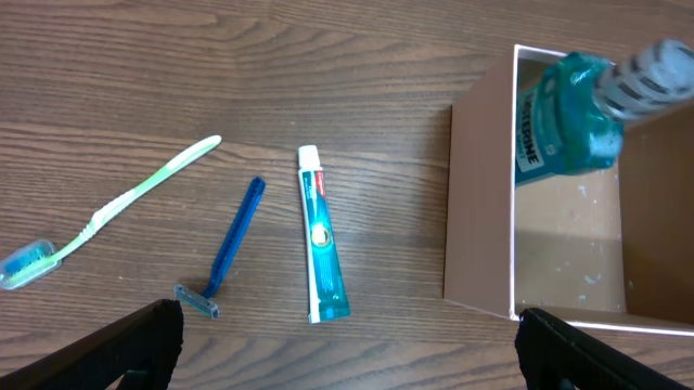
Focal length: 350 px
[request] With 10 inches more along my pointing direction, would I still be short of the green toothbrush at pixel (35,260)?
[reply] no
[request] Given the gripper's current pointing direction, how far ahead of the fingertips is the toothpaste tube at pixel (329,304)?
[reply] 5.7 inches
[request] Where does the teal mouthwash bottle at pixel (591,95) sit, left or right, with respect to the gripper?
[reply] right
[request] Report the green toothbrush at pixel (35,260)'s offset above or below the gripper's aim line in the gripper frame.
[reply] down by 3.3 inches
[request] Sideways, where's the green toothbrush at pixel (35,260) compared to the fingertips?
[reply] left by 9.1 inches
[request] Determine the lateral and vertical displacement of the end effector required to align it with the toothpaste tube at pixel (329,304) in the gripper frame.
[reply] left by 0.6 inches and down by 5.2 inches
